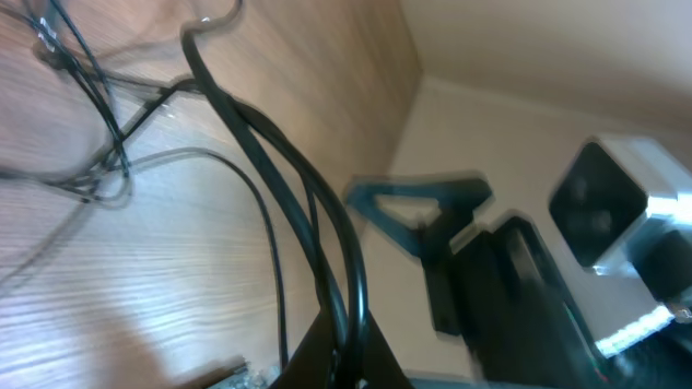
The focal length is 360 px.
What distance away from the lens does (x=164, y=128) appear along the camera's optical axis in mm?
342

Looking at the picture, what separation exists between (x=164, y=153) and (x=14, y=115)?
0.120 meters

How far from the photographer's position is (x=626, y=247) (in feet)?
0.398

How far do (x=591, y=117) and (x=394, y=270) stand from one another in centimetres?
60.0

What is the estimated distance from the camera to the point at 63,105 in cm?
26.3

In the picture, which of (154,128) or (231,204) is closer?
(154,128)

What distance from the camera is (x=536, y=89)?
0.814 meters

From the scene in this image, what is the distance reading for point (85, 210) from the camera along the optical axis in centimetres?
30.2

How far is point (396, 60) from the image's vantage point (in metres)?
0.771

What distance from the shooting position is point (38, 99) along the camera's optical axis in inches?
9.81

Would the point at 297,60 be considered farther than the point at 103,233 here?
Yes

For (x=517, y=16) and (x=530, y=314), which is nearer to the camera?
(x=530, y=314)

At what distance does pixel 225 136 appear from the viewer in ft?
1.358

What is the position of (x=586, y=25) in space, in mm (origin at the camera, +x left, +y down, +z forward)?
(-389, -273, 566)

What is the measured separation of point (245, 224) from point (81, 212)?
22.1 cm

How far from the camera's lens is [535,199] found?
0.844 metres

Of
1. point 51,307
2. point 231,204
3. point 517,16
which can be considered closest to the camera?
point 51,307

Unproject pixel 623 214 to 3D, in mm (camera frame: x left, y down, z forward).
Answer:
(-97, 7, 121)

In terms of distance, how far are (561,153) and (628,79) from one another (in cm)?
21.5

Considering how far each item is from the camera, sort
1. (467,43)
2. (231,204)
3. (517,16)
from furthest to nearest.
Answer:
1. (467,43)
2. (517,16)
3. (231,204)

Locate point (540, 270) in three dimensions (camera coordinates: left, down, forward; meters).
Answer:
(-0.089, 0.035, 0.160)

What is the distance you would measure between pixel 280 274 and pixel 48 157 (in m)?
0.425

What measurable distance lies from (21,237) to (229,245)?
23.7 centimetres
